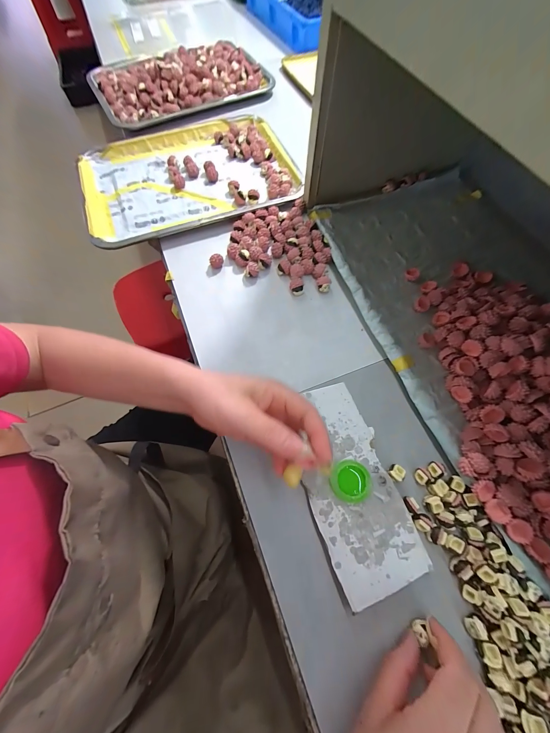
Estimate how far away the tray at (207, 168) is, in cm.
47.7
